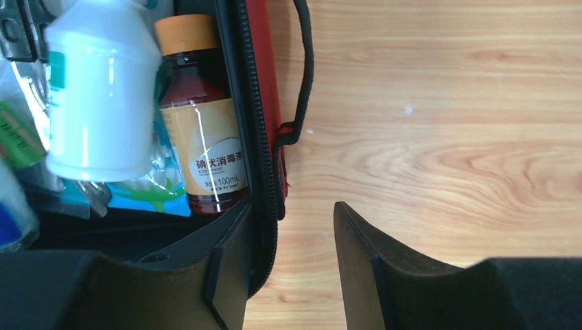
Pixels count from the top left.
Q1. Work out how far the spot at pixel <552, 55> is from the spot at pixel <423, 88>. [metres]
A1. About 0.077 metres

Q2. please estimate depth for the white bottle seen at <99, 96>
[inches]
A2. About 5.2 inches

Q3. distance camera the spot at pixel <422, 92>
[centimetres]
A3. About 18.6 centimetres

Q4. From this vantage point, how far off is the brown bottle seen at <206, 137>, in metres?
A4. About 0.154 metres

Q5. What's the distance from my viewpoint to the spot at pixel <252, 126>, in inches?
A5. About 4.7 inches

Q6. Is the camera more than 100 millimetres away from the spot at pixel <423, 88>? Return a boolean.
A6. True

